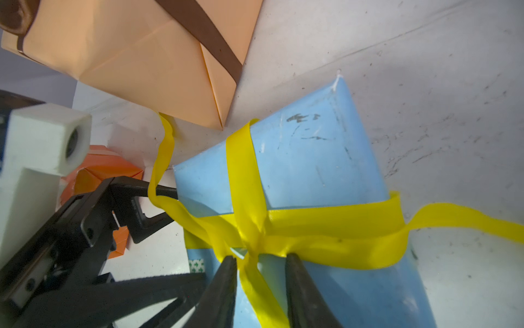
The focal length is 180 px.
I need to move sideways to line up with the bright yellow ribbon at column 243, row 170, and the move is 1.0 cm left.
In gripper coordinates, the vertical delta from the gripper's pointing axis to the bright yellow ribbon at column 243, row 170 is 3.3 cm up.
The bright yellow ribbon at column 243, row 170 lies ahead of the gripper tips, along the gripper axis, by 3.5 cm.
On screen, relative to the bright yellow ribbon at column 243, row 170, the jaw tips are lower.
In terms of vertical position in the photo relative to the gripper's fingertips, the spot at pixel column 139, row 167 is further up.
